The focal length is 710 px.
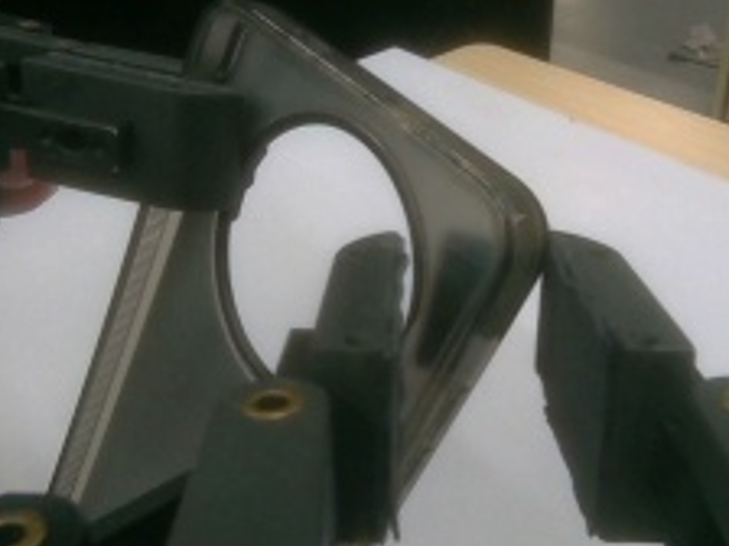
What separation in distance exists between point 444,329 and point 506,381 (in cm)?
21.0

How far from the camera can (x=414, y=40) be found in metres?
1.59

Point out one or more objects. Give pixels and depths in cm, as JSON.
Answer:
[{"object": "case", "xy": [470, 199], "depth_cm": 9.3}]

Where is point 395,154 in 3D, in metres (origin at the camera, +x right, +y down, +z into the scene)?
(0.005, -0.017, 0.099)

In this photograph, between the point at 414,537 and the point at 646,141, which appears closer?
the point at 414,537

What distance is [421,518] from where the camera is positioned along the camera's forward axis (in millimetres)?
254

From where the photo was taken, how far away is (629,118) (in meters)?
0.50

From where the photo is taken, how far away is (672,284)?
1.082ft

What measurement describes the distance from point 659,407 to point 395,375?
0.03 metres

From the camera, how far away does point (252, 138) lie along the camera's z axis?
0.14m

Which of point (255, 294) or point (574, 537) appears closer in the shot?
point (574, 537)

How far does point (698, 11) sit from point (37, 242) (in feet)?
7.80

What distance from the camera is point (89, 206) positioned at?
445mm

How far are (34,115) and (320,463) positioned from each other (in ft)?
0.32

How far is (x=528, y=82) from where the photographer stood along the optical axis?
0.56 meters

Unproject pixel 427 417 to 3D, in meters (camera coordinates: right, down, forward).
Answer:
(0.009, 0.020, 0.098)

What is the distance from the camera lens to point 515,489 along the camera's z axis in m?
0.26

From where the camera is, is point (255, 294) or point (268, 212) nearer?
point (255, 294)
